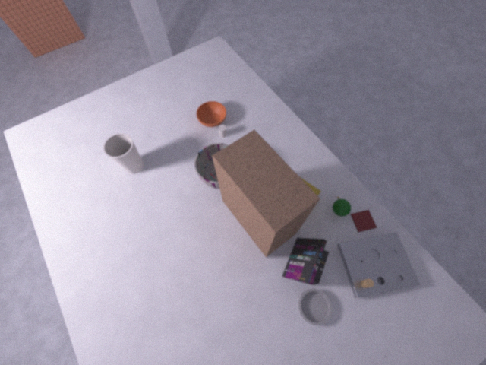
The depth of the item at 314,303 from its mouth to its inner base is 1.0 cm.
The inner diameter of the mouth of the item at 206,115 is 8.1 cm.
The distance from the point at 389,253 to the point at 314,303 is 20.4 cm.
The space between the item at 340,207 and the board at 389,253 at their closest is 5.8 cm.
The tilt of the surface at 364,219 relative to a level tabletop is 0°.
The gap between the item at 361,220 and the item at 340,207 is 1.1 cm.
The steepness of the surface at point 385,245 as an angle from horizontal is 0°.
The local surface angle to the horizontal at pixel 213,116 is 1°.
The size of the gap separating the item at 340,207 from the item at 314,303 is 17.5 cm.
